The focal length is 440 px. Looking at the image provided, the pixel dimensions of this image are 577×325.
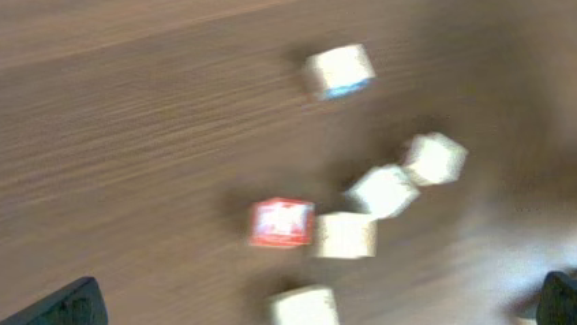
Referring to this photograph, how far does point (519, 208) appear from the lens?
15.39 inches

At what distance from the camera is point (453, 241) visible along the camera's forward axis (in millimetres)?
373

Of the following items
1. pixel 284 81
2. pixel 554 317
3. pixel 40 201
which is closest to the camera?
pixel 554 317

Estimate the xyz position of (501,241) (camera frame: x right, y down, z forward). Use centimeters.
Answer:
(18.9, 7.0, 38.1)

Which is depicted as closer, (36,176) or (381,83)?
(36,176)

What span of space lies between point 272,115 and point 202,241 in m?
0.112

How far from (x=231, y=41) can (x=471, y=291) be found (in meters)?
0.292

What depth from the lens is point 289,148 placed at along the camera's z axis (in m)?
0.363

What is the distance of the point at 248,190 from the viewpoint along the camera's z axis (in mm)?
350

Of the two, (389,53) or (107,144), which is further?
(389,53)

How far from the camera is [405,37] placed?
40.5 centimetres

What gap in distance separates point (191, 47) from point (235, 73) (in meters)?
0.041

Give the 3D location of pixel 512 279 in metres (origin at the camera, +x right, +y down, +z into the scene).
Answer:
(0.196, 0.102, 0.376)

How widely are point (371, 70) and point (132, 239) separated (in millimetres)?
239

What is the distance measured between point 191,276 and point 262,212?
0.071 meters

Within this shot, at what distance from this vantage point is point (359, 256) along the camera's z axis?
1.163 ft

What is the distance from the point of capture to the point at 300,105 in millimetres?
372

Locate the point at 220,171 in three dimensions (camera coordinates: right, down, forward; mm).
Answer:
(-52, 6, 349)

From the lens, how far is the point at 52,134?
0.332 metres

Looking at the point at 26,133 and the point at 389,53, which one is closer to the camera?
the point at 26,133

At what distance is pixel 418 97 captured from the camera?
394 mm

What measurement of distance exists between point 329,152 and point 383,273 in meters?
0.108

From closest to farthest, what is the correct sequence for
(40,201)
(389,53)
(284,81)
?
(40,201), (284,81), (389,53)
